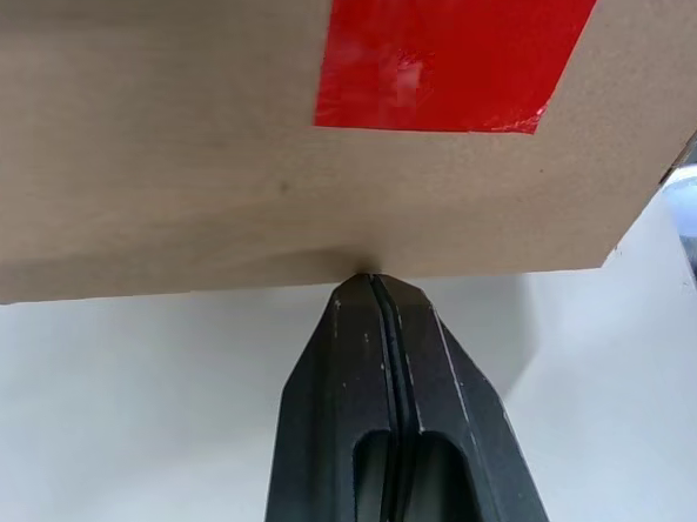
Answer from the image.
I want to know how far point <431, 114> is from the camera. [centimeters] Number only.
6.8
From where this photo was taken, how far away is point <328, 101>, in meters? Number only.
0.063
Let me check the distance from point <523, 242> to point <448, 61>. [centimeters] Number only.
4.4
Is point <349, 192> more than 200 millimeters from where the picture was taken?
Nope.
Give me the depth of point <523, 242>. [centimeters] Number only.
9.3
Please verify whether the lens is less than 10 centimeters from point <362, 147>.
Yep.
